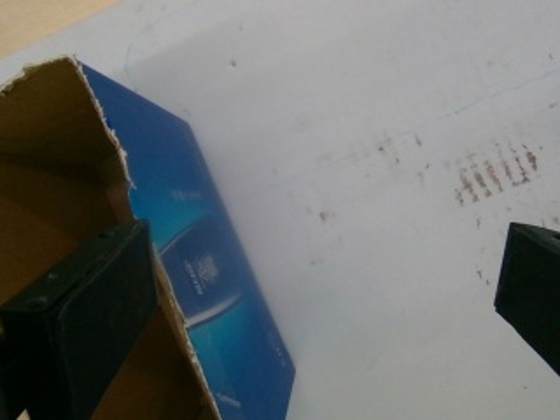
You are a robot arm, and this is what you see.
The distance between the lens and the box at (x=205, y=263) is 24 centimeters.
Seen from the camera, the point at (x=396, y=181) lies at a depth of 33 centimeters.
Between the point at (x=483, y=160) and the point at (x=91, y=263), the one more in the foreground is the point at (x=91, y=263).
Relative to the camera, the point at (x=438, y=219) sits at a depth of 32 centimeters.
